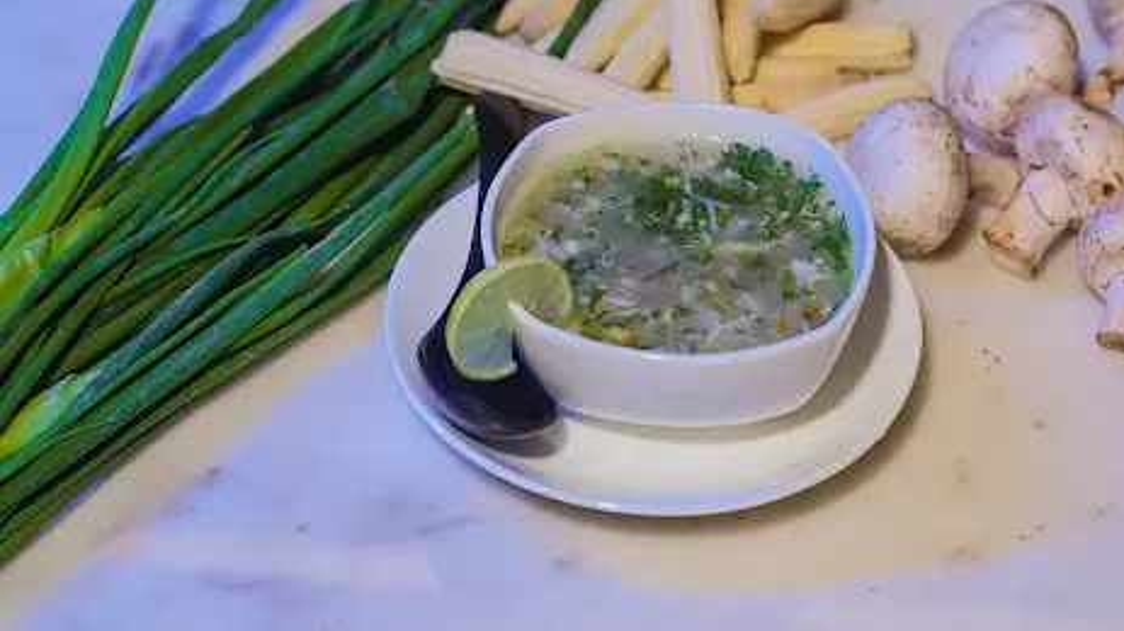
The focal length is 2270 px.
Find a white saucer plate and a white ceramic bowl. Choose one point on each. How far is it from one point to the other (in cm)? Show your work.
White saucer plate: pixel (661, 450), depth ≈ 67.4 cm
White ceramic bowl: pixel (661, 370), depth ≈ 64.2 cm
Gap across the image ≈ 2.6 cm
Depth gap = 67.4 - 64.2 = 3.2 cm
Straight-line distance = sqrt(gap across the image^2 + depth gap^2) = sqrt(2.6^2 + 3.2^2) = 4.1 cm
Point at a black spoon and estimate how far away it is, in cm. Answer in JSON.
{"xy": [433, 353], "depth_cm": 66.5}
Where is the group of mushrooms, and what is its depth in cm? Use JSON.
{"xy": [1071, 146], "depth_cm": 74.3}
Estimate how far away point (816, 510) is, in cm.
68.5
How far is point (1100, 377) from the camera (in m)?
0.725
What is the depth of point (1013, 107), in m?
0.772
